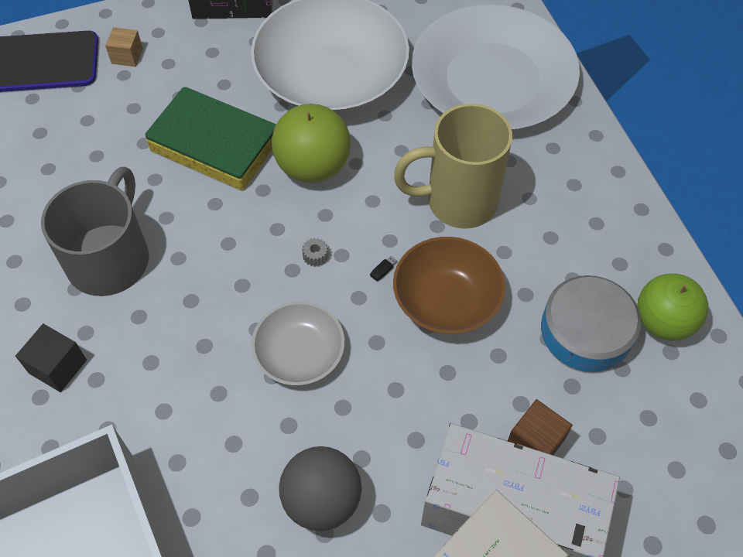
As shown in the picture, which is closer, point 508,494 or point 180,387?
point 508,494

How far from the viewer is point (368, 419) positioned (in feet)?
2.653

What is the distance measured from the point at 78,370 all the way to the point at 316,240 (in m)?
0.249

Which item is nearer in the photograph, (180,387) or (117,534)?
(117,534)

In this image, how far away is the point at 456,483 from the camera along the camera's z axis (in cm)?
70.9

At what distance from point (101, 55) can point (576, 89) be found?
1.724 ft

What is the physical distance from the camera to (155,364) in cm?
83.5

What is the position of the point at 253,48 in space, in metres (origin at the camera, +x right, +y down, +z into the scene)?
(-0.125, -0.245, 0.978)

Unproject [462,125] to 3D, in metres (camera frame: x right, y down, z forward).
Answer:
(0.087, -0.146, 0.878)

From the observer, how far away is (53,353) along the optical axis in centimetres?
80.0

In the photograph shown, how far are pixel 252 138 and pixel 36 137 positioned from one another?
9.19 inches

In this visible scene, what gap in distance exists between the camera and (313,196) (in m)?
0.929

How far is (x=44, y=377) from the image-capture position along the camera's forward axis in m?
0.806

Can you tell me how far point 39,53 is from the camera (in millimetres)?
1014

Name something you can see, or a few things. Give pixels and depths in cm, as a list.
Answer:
- bowl (330, 52): 102.2 cm
- cube (124, 46): 99.3 cm

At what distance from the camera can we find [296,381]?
2.668 feet

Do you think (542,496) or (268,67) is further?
(268,67)

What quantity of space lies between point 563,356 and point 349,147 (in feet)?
0.952
